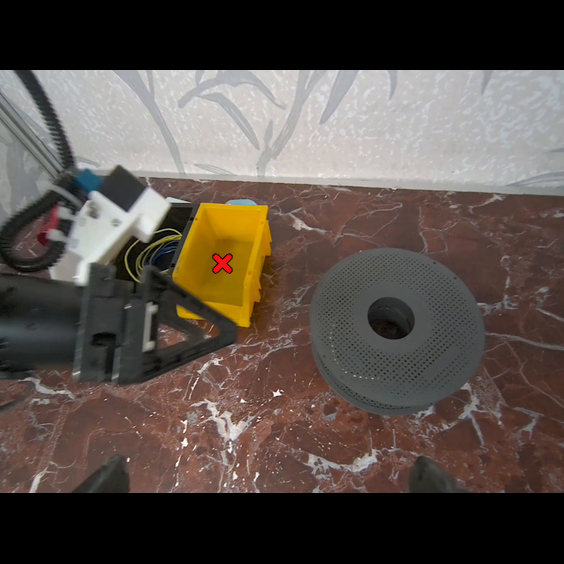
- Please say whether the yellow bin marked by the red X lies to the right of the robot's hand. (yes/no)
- No.
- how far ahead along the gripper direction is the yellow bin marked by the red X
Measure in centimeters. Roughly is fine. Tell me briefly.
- It's 43 cm.
